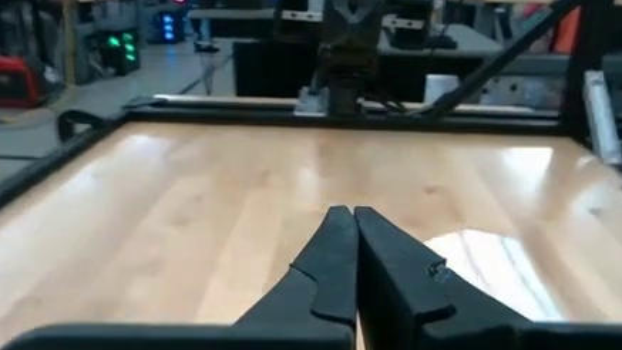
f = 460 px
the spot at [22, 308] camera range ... 36.8cm.
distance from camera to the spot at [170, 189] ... 56.6cm.
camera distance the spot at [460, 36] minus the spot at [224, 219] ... 75.3cm.
